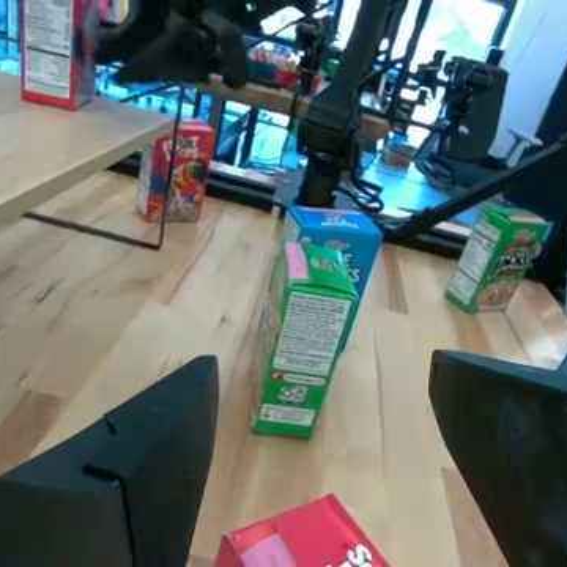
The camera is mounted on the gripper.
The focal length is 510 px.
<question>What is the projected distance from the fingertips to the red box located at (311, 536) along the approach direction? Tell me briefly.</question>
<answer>0.8 inches forward.</answer>
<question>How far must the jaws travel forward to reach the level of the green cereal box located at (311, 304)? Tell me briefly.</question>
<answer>That'd be 7.5 inches.</answer>
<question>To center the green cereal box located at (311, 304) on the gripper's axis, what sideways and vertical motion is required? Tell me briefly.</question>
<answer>It's 0.4 inches right and 2.3 inches down.</answer>
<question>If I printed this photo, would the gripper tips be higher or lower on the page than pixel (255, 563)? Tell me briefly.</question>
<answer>In the photo, the gripper tips appear higher than pixel (255, 563).</answer>
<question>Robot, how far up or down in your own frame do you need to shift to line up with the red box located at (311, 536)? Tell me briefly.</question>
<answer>It's 2.5 inches down.</answer>
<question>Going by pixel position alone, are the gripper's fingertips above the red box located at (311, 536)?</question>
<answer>Yes.</answer>
